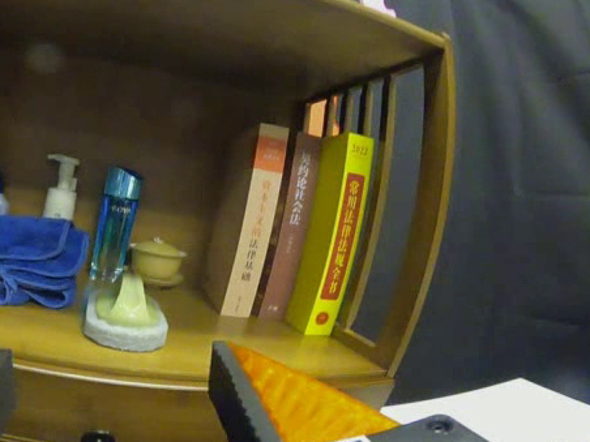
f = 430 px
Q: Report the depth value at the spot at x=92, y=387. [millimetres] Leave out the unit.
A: 280
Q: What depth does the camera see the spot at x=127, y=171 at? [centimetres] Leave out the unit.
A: 55.1
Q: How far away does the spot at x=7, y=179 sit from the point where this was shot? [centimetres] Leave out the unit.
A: 53.3
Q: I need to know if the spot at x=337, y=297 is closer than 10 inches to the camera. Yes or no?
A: No
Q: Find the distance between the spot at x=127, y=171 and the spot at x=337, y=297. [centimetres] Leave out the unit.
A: 34.2
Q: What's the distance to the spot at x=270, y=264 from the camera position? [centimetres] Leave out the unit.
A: 55.3
